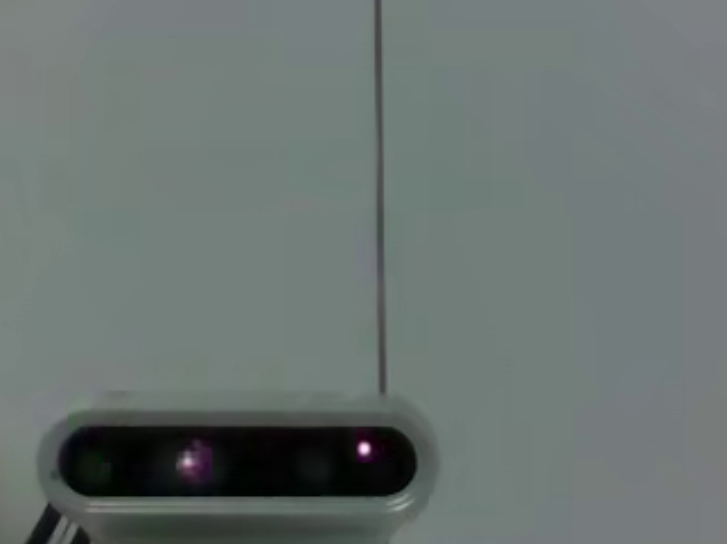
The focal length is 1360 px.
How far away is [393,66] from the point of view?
718mm

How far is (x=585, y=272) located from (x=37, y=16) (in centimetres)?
31.6

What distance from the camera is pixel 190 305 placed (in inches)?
27.97

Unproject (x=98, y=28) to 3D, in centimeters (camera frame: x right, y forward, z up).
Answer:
(-13.5, 69.7, 12.4)

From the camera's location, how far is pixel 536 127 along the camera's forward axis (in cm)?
73.3

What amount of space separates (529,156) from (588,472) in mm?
173

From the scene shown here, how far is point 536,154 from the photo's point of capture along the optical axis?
2.407 ft

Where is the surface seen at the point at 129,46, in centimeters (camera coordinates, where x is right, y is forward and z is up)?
(-11.9, 69.9, 11.5)

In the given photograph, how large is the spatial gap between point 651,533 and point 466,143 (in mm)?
234

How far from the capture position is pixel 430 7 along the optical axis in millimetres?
719

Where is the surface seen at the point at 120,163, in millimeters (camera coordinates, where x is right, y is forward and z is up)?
(-125, 702, 56)

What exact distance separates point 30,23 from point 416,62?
19.9cm

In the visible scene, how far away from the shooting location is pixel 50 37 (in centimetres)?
69.4

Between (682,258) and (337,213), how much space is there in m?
0.189

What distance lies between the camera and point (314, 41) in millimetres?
713

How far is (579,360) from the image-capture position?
74.0 centimetres

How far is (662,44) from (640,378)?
0.584 ft

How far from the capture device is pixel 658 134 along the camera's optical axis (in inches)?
29.24
